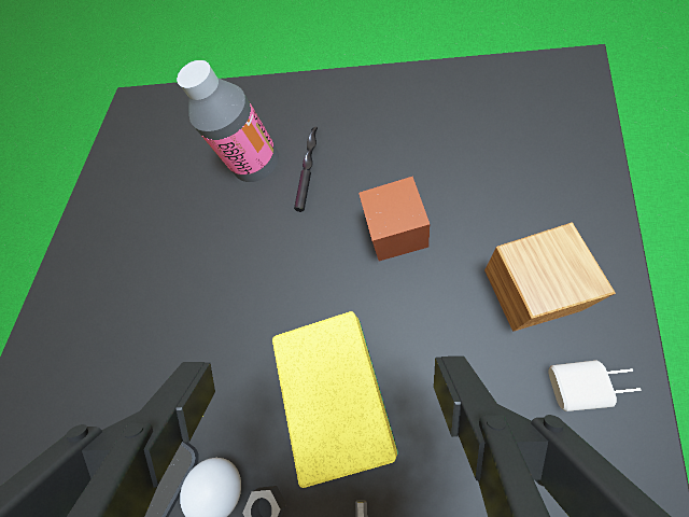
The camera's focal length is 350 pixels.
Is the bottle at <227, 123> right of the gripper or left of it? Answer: Left
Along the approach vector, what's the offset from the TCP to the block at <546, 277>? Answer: 11.4 centimetres
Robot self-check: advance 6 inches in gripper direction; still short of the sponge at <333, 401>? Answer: No
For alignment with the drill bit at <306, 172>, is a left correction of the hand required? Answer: Yes
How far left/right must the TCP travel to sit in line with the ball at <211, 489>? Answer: 8.6 centimetres left
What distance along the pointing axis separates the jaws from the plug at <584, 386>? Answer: 9.5 centimetres
